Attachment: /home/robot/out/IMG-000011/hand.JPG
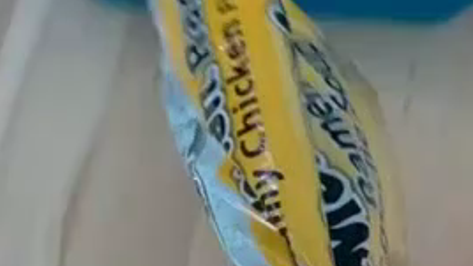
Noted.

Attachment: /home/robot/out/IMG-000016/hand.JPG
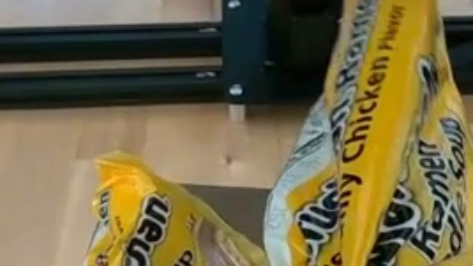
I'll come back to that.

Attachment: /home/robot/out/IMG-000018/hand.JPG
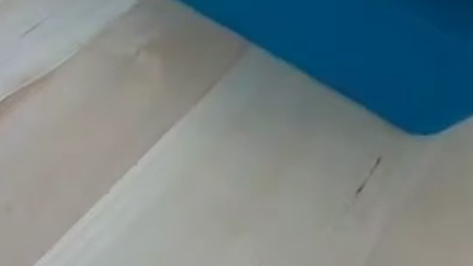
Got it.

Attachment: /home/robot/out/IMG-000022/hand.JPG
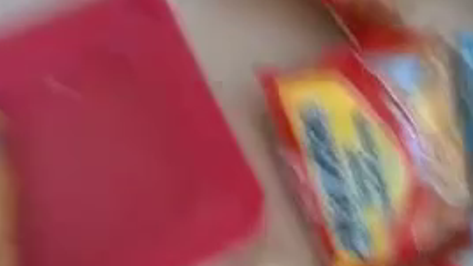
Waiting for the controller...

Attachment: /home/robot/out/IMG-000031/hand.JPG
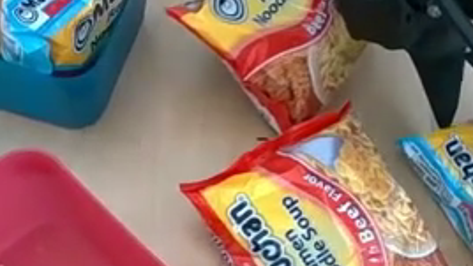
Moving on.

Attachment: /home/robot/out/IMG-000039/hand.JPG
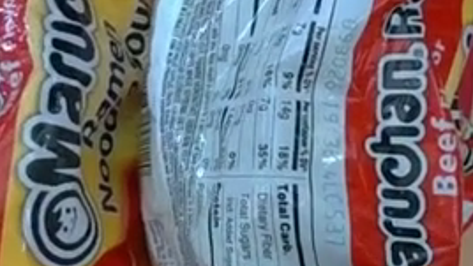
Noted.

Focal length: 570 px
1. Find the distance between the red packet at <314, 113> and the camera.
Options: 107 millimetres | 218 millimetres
107 millimetres
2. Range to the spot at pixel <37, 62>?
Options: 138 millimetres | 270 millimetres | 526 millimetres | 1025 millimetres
138 millimetres
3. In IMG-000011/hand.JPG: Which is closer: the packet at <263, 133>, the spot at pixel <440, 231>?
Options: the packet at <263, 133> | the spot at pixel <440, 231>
the packet at <263, 133>
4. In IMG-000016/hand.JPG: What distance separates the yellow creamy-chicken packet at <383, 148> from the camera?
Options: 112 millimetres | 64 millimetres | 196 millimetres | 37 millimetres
112 millimetres
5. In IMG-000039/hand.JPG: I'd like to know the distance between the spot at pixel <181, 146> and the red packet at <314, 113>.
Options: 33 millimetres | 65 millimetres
33 millimetres
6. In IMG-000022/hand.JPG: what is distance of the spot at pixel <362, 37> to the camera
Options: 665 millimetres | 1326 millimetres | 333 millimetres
333 millimetres
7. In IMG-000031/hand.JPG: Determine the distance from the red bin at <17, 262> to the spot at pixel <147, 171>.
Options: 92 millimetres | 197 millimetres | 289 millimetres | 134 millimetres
92 millimetres
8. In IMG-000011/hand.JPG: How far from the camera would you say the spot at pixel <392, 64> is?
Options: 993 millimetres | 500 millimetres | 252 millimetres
252 millimetres
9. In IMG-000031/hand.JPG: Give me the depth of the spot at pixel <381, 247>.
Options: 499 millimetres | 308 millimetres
308 millimetres
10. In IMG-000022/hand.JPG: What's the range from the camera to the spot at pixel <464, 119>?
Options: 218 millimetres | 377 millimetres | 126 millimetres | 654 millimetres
377 millimetres
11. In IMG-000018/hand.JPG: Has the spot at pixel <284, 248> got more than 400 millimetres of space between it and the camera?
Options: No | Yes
No
